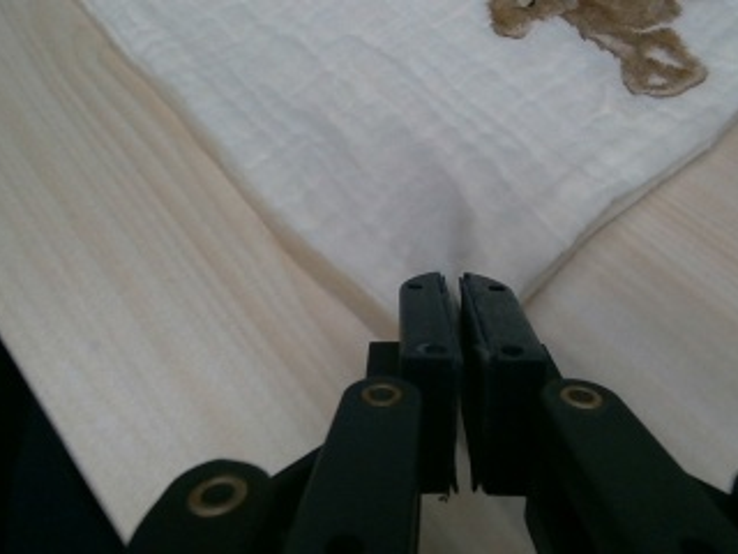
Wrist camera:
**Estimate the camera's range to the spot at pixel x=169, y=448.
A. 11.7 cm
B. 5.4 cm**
A.

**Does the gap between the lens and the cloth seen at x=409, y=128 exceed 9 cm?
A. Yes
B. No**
A.

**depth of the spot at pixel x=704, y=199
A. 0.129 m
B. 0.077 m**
A.

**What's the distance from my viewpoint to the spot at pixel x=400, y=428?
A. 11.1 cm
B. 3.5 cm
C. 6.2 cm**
C.

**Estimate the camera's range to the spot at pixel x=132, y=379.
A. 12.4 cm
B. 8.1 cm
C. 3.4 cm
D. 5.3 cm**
A.

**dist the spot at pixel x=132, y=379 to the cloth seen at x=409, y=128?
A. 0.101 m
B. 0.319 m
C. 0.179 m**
A.

